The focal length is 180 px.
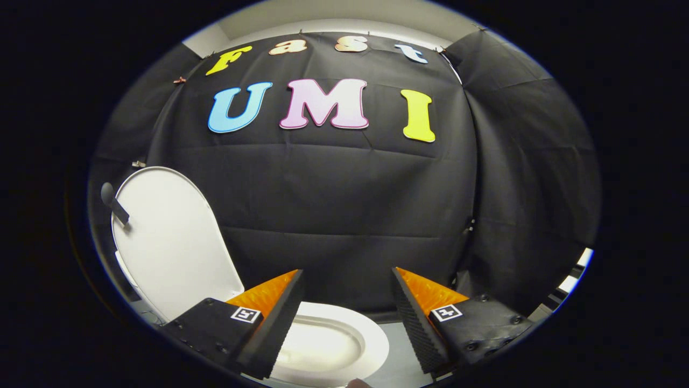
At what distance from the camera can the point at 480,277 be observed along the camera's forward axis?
0.623 m

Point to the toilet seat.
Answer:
(371, 337)

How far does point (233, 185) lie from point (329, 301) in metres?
0.712

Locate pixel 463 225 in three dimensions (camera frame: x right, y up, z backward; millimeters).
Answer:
(574, -140, -749)

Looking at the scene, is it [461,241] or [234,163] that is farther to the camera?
[461,241]

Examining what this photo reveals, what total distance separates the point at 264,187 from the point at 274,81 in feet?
2.000

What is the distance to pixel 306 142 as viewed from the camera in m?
0.647

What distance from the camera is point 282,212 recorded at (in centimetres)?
63.9

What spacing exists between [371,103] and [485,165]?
653 millimetres

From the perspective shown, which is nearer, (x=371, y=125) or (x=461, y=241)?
(x=371, y=125)

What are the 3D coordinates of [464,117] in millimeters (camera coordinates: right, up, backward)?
(625, 519, -702)

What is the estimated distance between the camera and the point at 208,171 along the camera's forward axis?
0.585m

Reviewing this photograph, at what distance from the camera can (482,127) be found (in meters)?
0.653

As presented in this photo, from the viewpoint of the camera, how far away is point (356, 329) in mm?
305

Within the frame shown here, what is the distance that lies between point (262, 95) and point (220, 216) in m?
0.654

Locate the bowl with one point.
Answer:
(317,348)

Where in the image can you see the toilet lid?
[172,243]

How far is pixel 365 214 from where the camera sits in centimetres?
68.0

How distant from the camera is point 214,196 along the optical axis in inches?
23.35
